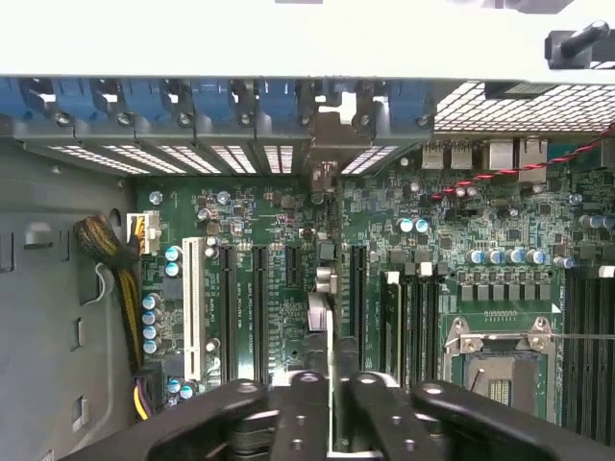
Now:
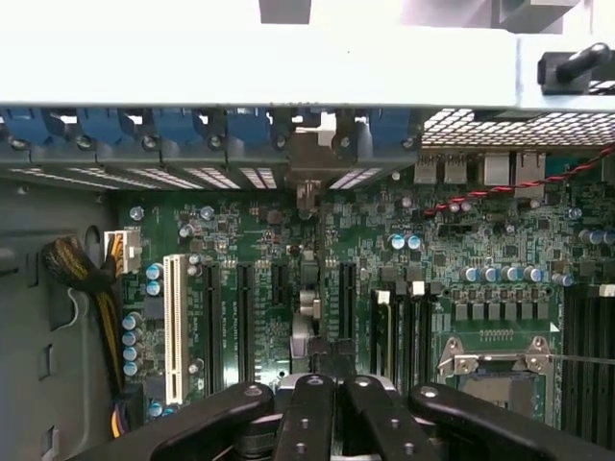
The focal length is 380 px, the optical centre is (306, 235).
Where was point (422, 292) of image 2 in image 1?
[429, 273]
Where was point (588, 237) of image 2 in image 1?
[588, 222]
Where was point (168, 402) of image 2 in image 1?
[186, 379]
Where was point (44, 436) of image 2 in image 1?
[74, 404]
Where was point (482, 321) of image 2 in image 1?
[487, 302]
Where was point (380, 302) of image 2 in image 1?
[389, 282]
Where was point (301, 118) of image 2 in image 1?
[324, 98]
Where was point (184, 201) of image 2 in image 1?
[202, 186]
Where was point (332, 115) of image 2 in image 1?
[353, 95]
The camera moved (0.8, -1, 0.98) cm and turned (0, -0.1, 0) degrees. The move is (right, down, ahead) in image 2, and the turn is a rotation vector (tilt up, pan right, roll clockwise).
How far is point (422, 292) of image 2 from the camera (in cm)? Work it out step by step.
Same point in image 1: (429, 273)
Lens distortion: small
With the camera's turn undone = (429, 273) rotated by (0, 0.1, 0) degrees = (430, 273)
Parallax in y = 273 - 292 = -19 px
Pixels from centre = 273 - 235 = 38 px
Depth = (focal length * move down - pixels from centre * move ahead) / parallax = (380 * (-1) - 38 * 0.98) / (-19) = (-380 - 37.24) / (-19) = -417.24 / (-19) = 22.0 cm
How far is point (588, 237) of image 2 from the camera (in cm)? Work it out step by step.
Same point in image 1: (588, 222)
Lens distortion: small
With the camera's turn undone = (588, 222) rotated by (0, 0.1, 0) degrees = (589, 222)
Parallax in y = 222 - 237 = -15 px
Pixels from centre = 222 - 235 = -13 px
Depth = (focal length * move down - pixels from centre * move ahead) / parallax = (380 * (-1) - (-13) * 0.98) / (-15) = (-380 - (-12.74)) / (-15) = -367.26 / (-15) = 24.5 cm
